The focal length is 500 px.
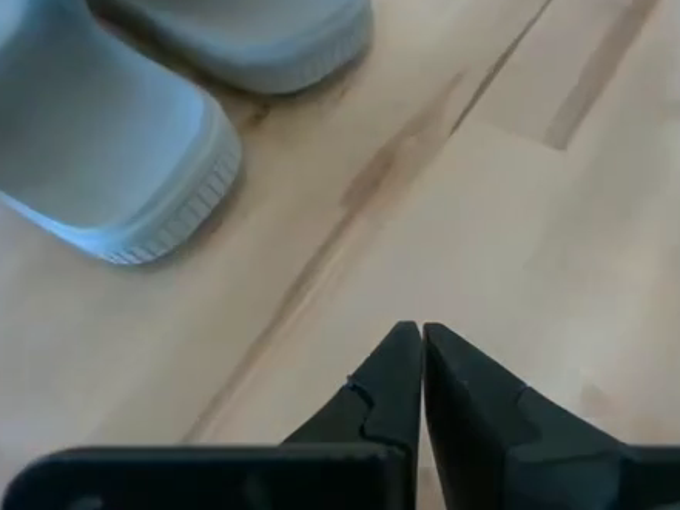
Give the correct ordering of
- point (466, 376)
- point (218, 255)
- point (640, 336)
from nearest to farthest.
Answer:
point (466, 376), point (640, 336), point (218, 255)

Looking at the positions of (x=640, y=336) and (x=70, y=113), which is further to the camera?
(x=70, y=113)

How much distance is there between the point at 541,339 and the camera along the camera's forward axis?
18.4 cm

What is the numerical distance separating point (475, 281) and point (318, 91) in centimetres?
13.4

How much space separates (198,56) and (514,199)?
170 mm

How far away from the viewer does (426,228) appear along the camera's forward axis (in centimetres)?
21.5

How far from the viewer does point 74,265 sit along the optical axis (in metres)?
0.227

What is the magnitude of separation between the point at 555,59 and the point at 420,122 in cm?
8.6

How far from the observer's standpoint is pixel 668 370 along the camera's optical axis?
172 millimetres

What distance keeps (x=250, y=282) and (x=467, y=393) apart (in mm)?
152

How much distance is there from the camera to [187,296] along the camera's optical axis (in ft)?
0.697

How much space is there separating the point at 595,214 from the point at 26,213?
243 mm

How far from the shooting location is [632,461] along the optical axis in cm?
3.3

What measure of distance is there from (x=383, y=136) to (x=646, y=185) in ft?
0.402

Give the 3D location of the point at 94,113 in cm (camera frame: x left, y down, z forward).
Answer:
(11.5, -6.7, 24.2)

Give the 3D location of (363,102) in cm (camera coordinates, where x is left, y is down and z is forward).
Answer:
(-1.2, -7.9, 25.7)

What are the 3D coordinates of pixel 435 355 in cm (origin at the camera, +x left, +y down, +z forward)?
(-1.7, 1.7, 8.6)

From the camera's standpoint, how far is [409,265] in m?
0.207

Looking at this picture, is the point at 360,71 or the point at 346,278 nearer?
the point at 346,278

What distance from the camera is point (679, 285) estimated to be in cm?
18.7

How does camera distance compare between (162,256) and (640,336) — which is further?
(162,256)

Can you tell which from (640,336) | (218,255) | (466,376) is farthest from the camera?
(218,255)

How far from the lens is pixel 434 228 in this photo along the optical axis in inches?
8.44
